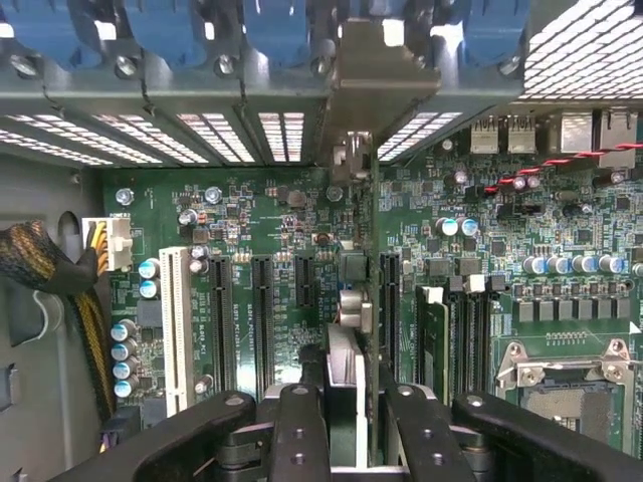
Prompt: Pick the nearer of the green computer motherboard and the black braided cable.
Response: The black braided cable

